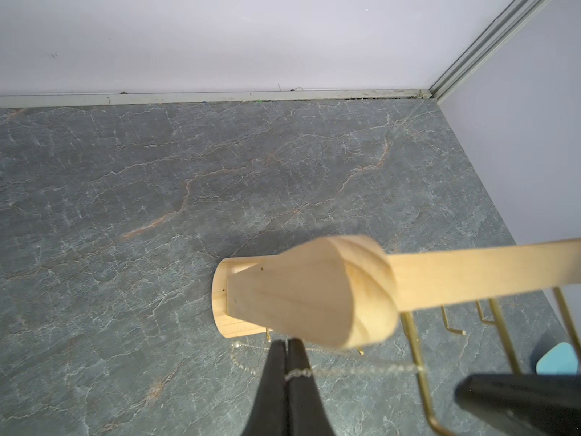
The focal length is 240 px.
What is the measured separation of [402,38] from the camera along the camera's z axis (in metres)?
0.49

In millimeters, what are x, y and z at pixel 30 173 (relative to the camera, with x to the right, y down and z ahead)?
(-322, -51, 287)

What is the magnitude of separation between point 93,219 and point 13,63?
0.23 meters

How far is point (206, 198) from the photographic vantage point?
34.8cm

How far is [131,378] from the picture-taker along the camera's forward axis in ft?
0.84

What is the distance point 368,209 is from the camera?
0.44 m

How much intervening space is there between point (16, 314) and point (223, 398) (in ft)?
0.76

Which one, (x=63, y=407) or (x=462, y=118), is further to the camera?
(x=462, y=118)

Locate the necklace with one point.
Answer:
(362, 370)

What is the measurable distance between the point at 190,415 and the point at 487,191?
715 mm

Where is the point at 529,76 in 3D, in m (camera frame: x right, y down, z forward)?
(0.488, -0.272, 0.519)

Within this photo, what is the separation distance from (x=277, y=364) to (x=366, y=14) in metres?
0.51

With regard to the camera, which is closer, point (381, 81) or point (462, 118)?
point (381, 81)

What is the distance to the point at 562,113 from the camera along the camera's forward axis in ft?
1.60

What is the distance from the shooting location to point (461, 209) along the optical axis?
20.48 inches

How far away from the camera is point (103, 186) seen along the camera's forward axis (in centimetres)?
30.9

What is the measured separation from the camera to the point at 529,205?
0.55m

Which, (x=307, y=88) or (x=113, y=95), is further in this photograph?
(x=307, y=88)
